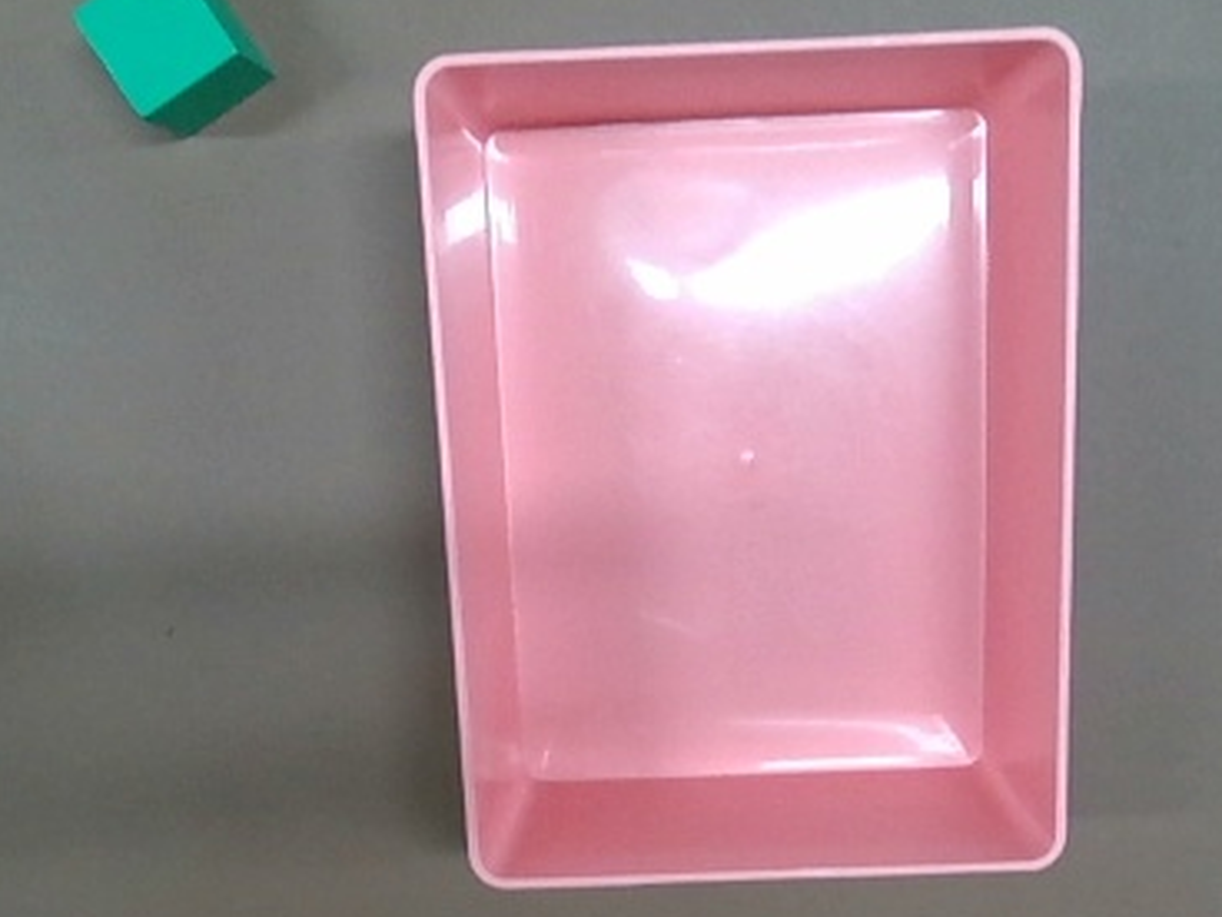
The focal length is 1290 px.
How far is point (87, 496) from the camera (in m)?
0.60
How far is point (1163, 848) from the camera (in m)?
0.62
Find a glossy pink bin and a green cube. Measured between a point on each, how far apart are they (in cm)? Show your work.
Glossy pink bin: at (755, 284), depth ≈ 57.3 cm
Green cube: at (164, 28), depth ≈ 50.9 cm
Offset across the image ≈ 25.6 cm
Depth offset = 57.3 − 50.9 = 6.4 cm
Total distance = √(offset across the image² + depth offset²) = √(25.6² + 6.4²) = 26.4 cm
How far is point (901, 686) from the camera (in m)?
0.61
